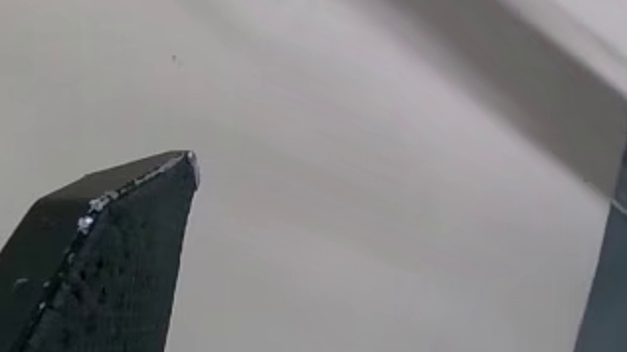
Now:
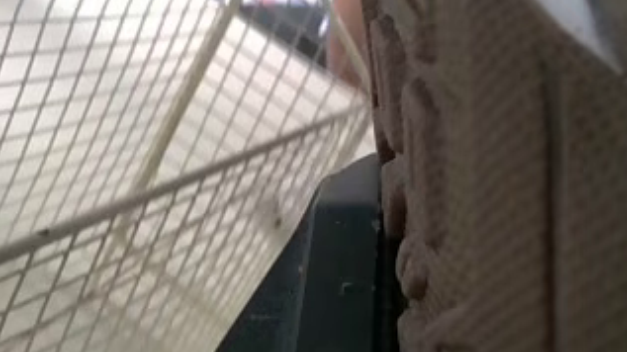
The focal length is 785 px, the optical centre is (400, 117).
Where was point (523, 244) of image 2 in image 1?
moved
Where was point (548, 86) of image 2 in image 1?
moved
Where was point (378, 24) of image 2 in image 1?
moved
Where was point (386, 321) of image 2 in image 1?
moved
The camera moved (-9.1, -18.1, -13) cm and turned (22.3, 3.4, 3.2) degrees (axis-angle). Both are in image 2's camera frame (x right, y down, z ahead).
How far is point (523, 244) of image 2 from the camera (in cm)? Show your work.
Same point in image 1: it moved, so can't triangulate
Depth by eye ≈ 5.9 cm
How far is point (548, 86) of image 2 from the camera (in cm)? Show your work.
Same point in image 1: it moved, so can't triangulate
Depth by eye ≈ 5.8 cm
